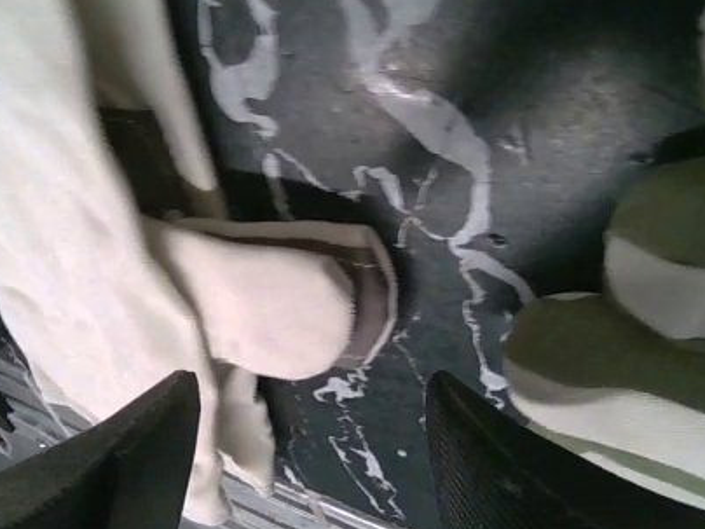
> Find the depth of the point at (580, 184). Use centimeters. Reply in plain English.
From the lens, the point at (580, 184) is about 12.4 centimetres away.
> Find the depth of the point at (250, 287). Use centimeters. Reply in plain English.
From the lens, the point at (250, 287) is about 16.6 centimetres away.
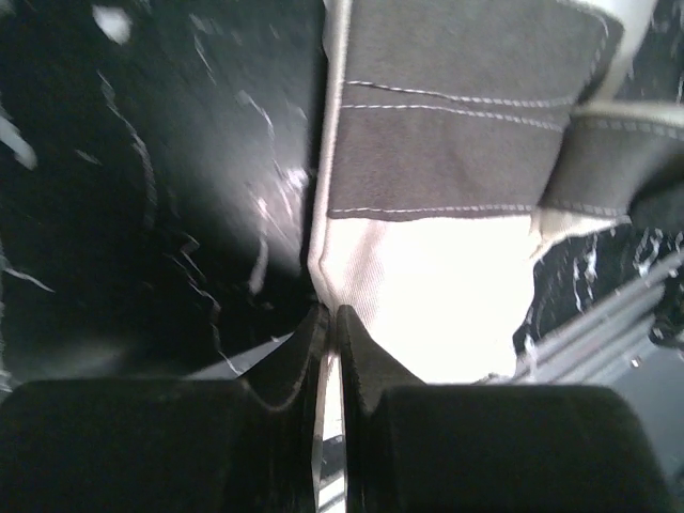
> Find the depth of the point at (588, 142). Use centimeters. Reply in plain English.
From the lens, the point at (588, 142) is about 16.1 centimetres away.
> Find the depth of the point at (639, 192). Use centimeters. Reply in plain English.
From the lens, the point at (639, 192) is about 16.2 centimetres away.
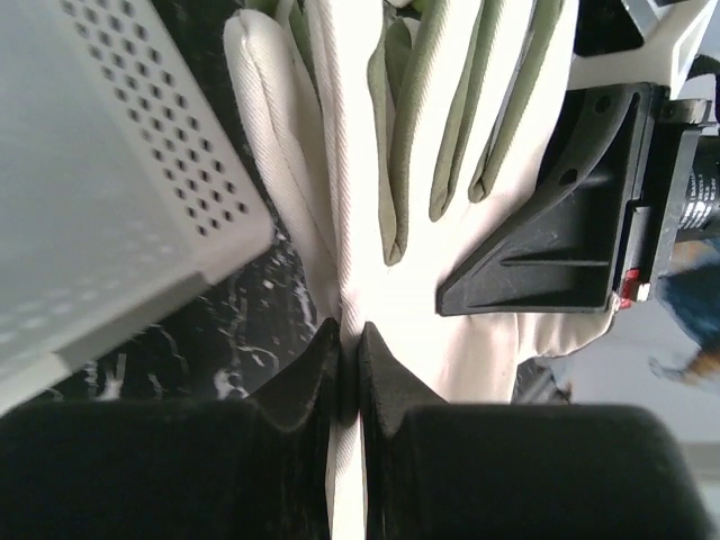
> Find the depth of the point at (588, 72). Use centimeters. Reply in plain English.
From the lens, the point at (588, 72) is about 20.7 centimetres away.
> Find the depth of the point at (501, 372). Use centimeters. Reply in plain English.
From the lens, the point at (501, 372) is about 20.3 centimetres away.
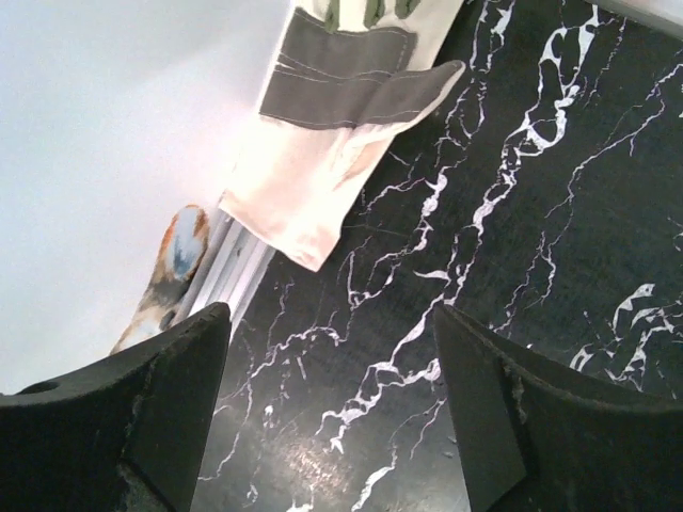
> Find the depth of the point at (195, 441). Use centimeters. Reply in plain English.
From the lens, the point at (195, 441) is about 11.4 centimetres away.
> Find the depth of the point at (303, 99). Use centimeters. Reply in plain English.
From the lens, the point at (303, 99) is about 30.1 centimetres away.
